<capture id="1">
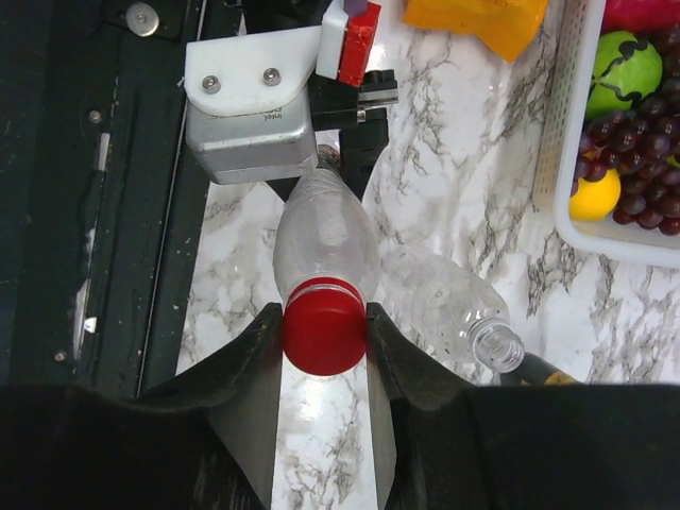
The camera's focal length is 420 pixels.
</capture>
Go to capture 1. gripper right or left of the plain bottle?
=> Left.
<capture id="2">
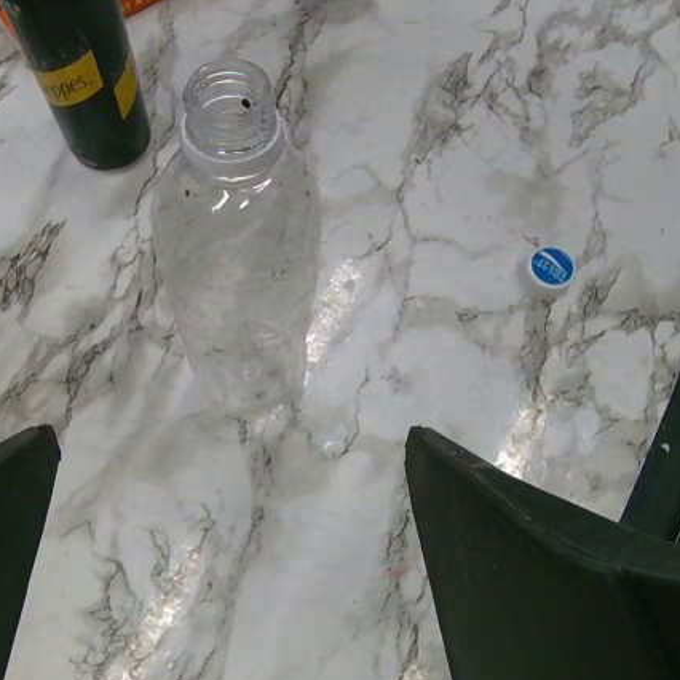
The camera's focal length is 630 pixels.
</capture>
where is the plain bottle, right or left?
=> Left.
